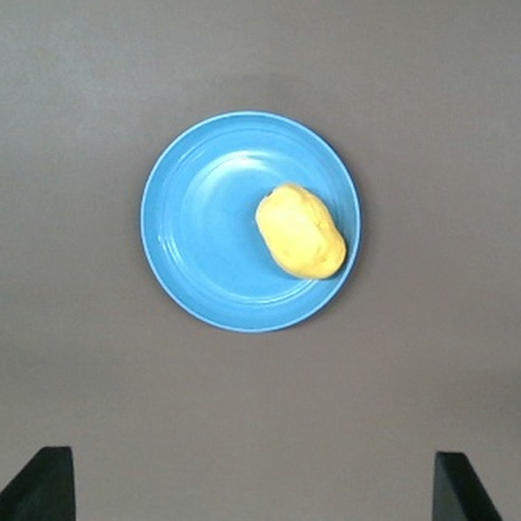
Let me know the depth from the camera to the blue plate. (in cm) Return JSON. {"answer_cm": 57.2}
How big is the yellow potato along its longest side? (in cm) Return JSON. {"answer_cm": 8.6}
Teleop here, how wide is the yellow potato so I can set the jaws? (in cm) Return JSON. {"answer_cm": 6.0}
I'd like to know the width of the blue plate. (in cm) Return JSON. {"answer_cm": 19.9}
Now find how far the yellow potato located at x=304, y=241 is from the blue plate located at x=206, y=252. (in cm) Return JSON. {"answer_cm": 10.4}
